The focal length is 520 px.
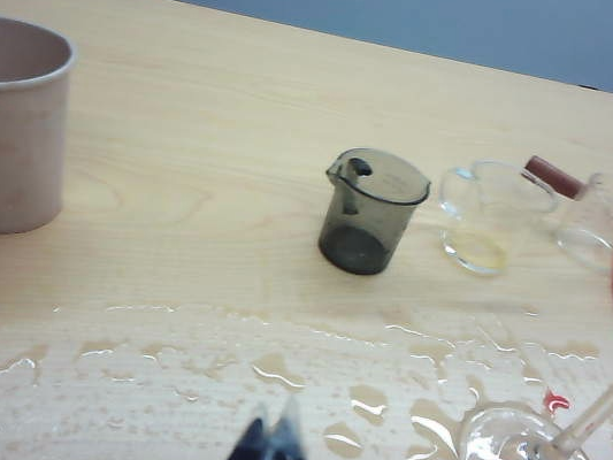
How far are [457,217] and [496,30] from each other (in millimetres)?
431

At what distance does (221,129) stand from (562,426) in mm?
317

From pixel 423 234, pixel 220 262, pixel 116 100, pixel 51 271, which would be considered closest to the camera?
pixel 51 271

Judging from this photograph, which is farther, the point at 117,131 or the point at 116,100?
the point at 116,100

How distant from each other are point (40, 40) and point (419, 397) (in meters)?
0.270

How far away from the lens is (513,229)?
405mm

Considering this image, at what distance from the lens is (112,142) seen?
0.376 metres

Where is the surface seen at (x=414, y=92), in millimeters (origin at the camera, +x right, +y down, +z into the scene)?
(124, -157, 595)

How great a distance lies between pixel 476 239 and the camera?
39.5 cm

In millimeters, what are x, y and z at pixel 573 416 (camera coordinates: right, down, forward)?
(146, 103, 284)

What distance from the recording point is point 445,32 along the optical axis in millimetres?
701

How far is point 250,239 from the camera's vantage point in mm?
332

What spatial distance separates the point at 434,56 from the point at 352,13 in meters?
0.129

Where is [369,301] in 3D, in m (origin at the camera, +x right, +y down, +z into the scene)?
(0.038, 0.044, 0.315)

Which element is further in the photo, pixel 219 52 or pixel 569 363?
pixel 219 52

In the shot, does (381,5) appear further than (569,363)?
Yes

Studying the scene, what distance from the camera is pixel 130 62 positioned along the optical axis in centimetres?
47.8

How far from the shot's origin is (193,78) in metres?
0.484

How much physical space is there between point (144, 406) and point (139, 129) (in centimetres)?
23.2

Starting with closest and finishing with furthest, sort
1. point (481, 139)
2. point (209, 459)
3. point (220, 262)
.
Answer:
1. point (209, 459)
2. point (220, 262)
3. point (481, 139)

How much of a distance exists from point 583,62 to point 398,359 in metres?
0.669

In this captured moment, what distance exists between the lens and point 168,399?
236 mm

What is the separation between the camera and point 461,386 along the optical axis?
0.923 feet
